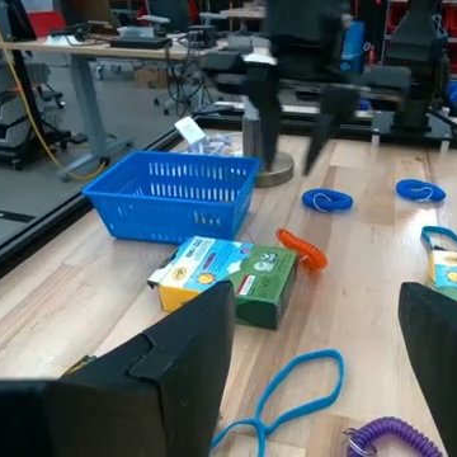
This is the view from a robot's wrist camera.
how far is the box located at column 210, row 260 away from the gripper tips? About 0.244 m
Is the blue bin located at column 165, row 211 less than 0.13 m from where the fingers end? Nope
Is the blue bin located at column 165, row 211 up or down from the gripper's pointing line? Down
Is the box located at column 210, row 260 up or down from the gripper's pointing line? Down
